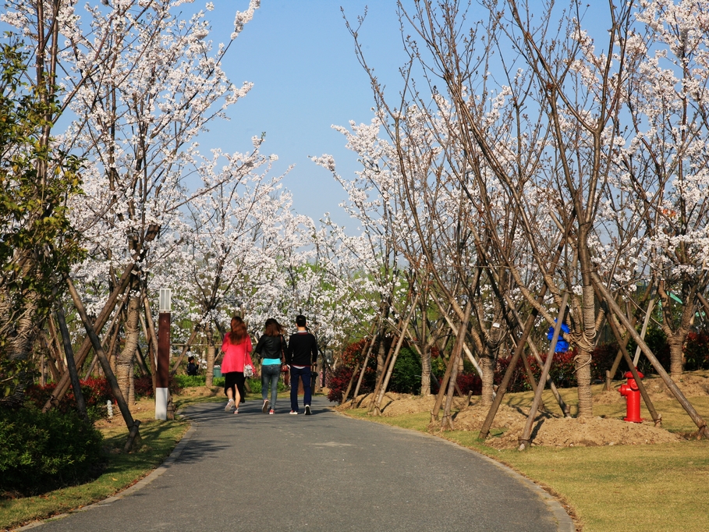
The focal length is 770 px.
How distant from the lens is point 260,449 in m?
11.1

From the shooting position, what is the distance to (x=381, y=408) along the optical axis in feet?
59.0

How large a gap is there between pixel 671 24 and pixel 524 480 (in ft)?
39.4

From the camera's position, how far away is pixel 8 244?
284 inches

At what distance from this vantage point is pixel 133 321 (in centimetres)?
1662

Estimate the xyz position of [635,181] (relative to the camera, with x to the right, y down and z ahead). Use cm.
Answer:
(584, -176, 1617)

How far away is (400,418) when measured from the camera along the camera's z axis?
54.9 ft

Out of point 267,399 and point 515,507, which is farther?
point 267,399

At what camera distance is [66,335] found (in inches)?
387

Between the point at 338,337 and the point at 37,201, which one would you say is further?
the point at 338,337

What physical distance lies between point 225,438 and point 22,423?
4.88m

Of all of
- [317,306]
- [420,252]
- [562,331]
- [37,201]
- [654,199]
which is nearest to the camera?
[37,201]

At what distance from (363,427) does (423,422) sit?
155cm

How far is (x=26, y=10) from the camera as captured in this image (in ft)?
39.0

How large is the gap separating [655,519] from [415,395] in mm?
12920

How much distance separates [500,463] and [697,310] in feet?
38.8

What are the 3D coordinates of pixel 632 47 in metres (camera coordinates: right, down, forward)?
(5.93, -4.67, 16.57)

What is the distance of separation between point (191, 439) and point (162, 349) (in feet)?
8.43

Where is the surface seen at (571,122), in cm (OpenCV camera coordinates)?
(443, -293, 1586)

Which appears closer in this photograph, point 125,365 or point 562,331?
point 125,365

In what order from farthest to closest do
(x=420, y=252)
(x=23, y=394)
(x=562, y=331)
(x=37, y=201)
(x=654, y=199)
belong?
1. (x=562, y=331)
2. (x=420, y=252)
3. (x=654, y=199)
4. (x=23, y=394)
5. (x=37, y=201)

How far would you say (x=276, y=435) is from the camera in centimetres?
1271

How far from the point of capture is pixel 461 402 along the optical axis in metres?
18.0
